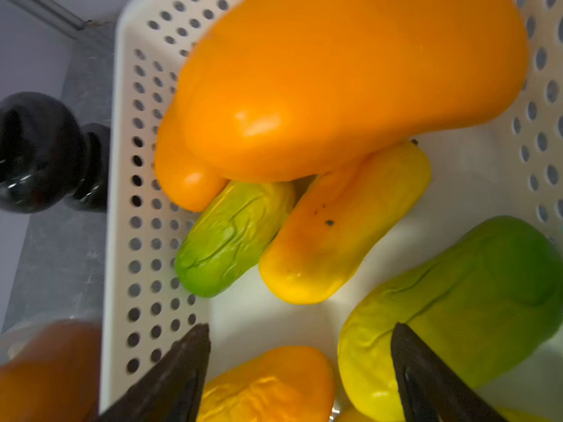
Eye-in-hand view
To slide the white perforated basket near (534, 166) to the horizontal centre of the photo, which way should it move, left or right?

Left.

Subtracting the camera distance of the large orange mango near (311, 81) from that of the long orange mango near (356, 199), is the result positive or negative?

Positive.

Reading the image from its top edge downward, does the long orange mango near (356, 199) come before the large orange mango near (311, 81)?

No.

